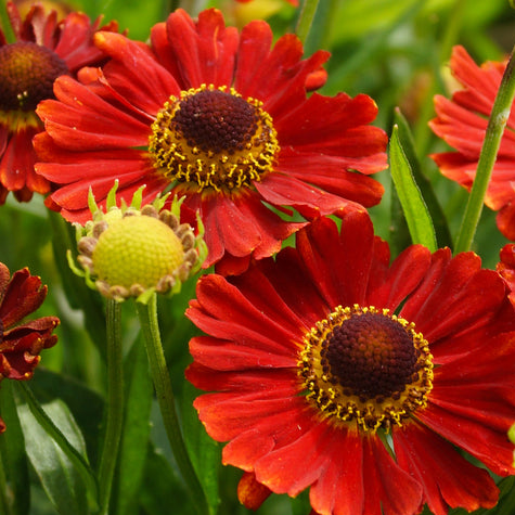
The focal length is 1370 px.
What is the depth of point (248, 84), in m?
0.235
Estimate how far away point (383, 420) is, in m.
0.208
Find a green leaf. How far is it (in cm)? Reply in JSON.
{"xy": [131, 447], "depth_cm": 22.5}
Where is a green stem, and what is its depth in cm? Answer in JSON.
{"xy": [111, 416], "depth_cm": 20.3}
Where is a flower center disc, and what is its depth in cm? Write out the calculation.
Position in the image: (214, 140)
Edge pixels: (151, 134), (278, 145)
Size in the image = √((278 - 151)² + (145 - 134)²) = 127 px
Actual size ≈ 2.1 cm
Depth = focal length · actual size / size in the image = 1370 · 2.1 / 127 = 22.7 cm
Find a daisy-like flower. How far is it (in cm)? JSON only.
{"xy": [362, 378], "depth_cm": 20.6}
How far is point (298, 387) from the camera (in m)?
0.210
